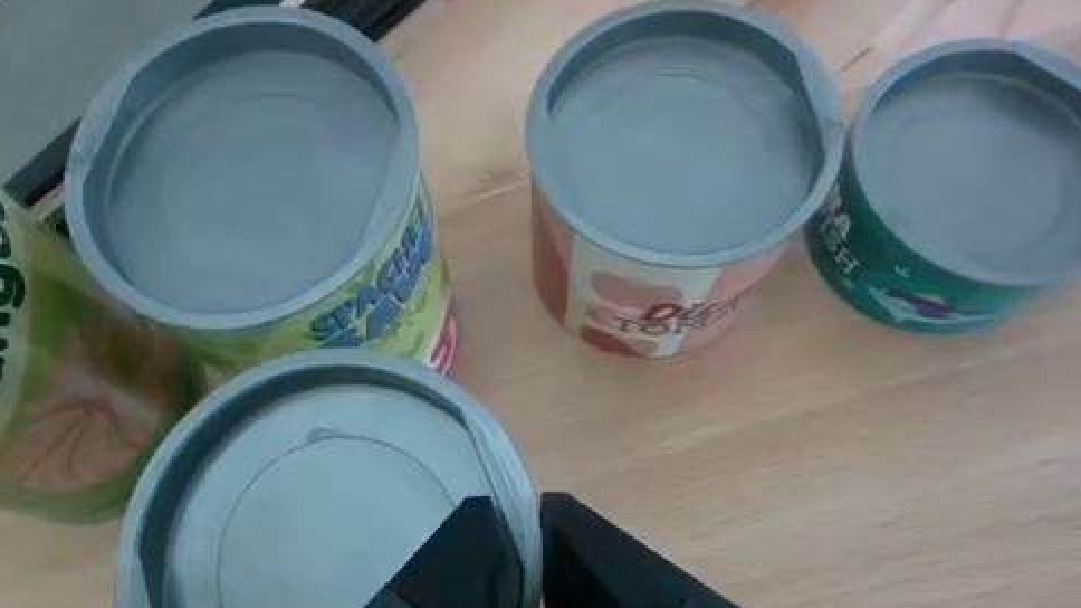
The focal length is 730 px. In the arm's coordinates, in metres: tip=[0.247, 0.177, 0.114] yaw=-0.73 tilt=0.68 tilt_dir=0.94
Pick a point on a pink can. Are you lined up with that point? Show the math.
Pink can: pixel (311, 510)
Where the gripper would land if it went straight down: (514, 576)
Error right in the picture ≈ -0.032 m
Error up in the picture ≈ 0.003 m
Picture right, in the arm's axes = (cos(yaw), sin(yaw)) = (cos(-0.73), sin(-0.73)) = (0.745, -0.667)
Picture up, in the arm's axes = (-sin(yaw), cos(yaw)) = (0.667, 0.745)
Move = error right × picture right + error up × picture up = -0.032 × (0.745, -0.667) + 0.003 × (0.667, 0.745) = (-0.022, 0.024) m
New position = tip + move = (0.247, 0.177) + (-0.022, 0.024) = (0.225, 0.201) m
Distance to move = √((-0.022)² + 0.024²) = 0.033 m
Lined up (within 0.02 m)? 0.033 ≥ 0.02, so no
